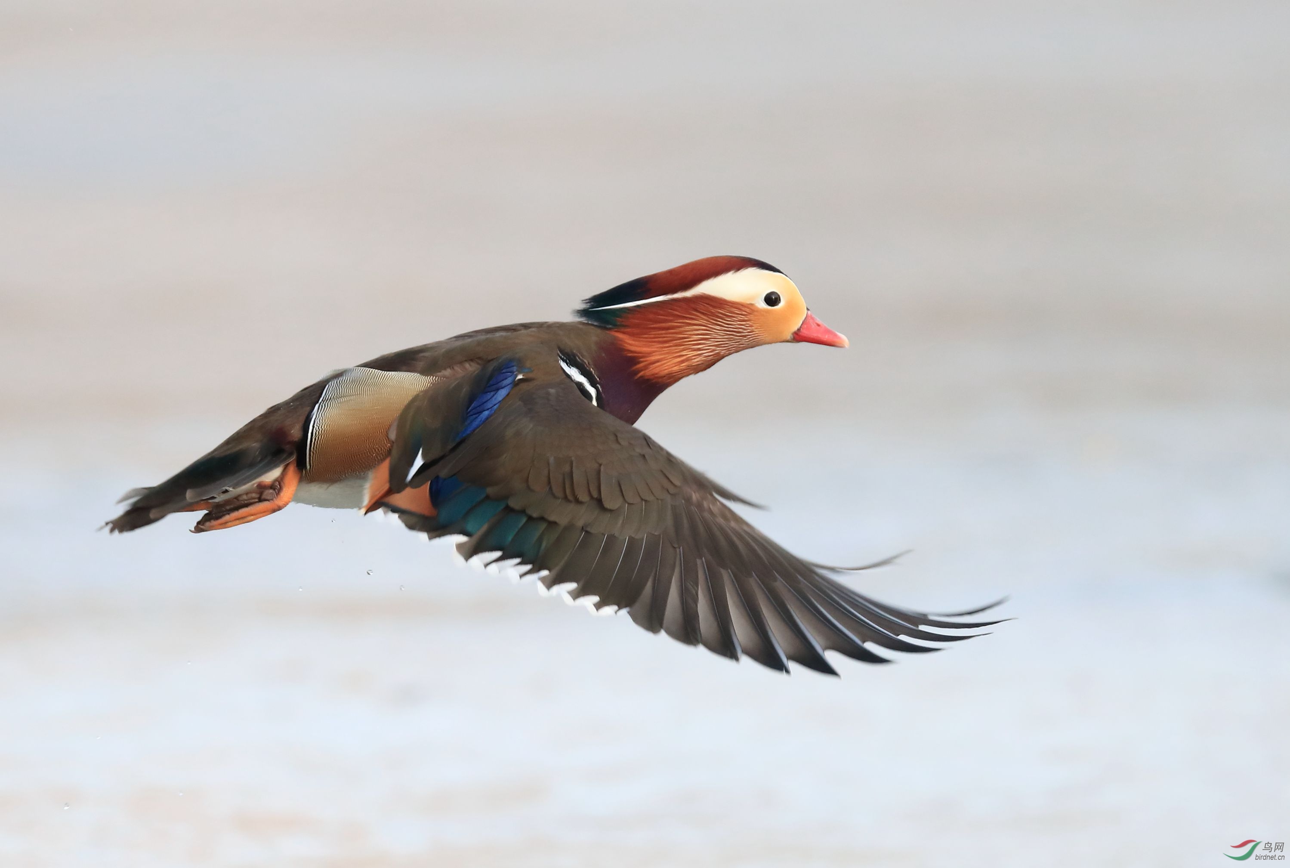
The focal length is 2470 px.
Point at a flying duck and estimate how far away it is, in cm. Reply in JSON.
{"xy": [565, 470], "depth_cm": 138.2}
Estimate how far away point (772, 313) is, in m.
1.573
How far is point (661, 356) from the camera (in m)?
1.545
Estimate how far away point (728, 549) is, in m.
1.389
